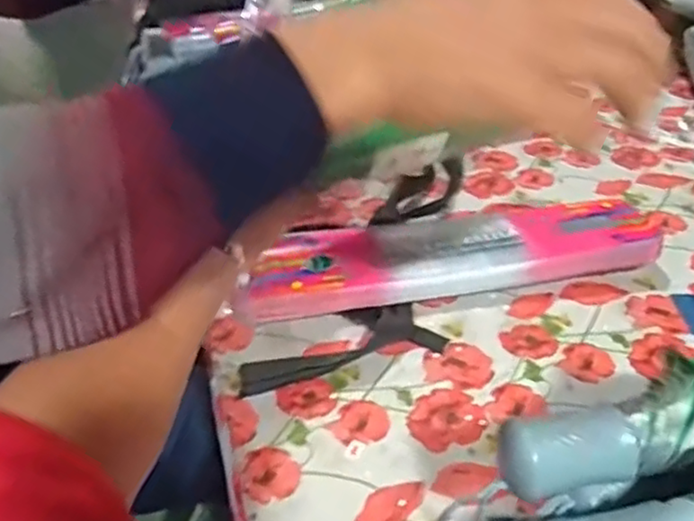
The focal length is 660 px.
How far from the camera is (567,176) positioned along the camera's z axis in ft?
2.246

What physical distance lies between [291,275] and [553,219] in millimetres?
239

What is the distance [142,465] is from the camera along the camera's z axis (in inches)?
11.65

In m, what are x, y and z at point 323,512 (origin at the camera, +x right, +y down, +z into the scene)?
(-0.014, 0.151, 0.395)

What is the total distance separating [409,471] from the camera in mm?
417

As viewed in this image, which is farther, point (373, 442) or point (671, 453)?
point (373, 442)

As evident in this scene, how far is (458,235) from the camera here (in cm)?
58.5

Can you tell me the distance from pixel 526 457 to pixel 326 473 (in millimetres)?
156

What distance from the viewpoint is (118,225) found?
258 millimetres

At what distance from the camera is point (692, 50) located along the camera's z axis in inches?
31.11

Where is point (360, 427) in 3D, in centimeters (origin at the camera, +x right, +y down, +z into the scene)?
(0.9, 11.2, 44.4)

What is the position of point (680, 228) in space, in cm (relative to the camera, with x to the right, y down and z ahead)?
(30.8, -2.9, 61.0)

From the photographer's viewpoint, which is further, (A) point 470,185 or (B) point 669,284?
(A) point 470,185

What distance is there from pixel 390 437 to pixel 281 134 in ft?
0.742

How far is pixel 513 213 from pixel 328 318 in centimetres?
20.9

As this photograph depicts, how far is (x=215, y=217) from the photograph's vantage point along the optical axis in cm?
29.5

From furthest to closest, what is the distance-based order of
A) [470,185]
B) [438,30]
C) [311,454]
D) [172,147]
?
[470,185] > [311,454] > [438,30] > [172,147]

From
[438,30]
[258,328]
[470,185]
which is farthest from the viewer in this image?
[470,185]

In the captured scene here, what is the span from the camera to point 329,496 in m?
0.404

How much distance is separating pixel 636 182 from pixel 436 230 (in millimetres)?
233

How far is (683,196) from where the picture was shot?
647mm

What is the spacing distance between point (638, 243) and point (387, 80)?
343 millimetres

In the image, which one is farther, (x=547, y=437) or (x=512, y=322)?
(x=512, y=322)
